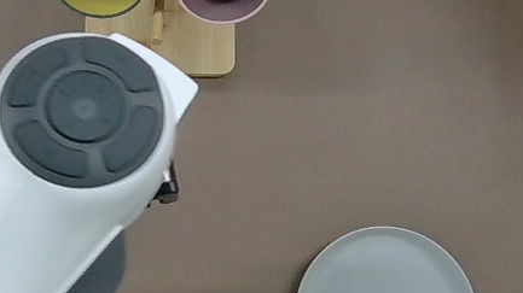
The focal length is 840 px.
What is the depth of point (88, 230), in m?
0.35
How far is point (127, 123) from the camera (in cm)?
34.0
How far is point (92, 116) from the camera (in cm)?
33.8
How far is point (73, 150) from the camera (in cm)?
33.1
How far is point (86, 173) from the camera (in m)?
0.33
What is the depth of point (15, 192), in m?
0.33
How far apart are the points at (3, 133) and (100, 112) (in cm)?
4.0
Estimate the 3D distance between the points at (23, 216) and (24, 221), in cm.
0.2
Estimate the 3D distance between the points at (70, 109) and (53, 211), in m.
0.04
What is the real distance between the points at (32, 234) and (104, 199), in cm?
3.3
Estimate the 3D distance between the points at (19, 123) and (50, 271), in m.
0.06
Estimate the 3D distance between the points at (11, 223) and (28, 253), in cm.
1.5
